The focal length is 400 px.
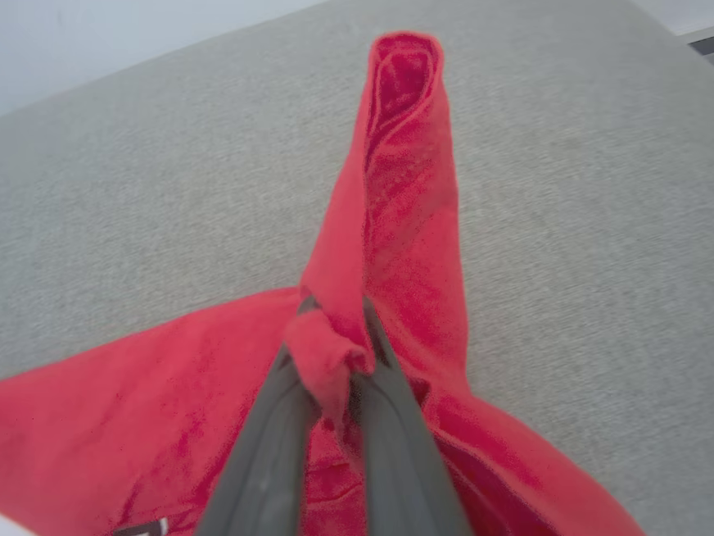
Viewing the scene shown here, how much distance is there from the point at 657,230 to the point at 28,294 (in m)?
0.334

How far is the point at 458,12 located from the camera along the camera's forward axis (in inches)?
12.22

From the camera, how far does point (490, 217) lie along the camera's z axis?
20.9 centimetres

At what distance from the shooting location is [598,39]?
0.279 m

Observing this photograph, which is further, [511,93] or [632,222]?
[511,93]

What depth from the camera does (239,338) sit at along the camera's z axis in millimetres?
186

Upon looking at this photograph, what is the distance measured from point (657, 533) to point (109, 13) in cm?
62.1

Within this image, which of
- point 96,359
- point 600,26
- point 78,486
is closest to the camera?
point 78,486

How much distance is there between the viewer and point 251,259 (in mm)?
211

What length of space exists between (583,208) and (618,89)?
9.9 centimetres

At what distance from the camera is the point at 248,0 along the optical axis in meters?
0.476

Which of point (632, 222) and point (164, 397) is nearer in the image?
point (164, 397)

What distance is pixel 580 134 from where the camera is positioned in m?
0.232

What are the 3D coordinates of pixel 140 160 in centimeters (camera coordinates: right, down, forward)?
(-14.2, -7.1, 26.5)

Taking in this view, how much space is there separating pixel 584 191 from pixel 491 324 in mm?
91

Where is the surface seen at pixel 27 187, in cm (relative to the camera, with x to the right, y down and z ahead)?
(-22.4, -5.5, 26.8)

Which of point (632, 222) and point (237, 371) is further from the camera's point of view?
point (632, 222)

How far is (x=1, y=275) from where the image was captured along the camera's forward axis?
0.229m

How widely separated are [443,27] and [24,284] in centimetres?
32.0

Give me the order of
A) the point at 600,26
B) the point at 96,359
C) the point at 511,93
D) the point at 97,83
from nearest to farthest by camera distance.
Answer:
1. the point at 96,359
2. the point at 511,93
3. the point at 600,26
4. the point at 97,83

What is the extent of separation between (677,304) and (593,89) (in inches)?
5.65

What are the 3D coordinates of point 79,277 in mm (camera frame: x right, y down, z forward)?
(-155, 5, 220)

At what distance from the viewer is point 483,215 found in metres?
0.210
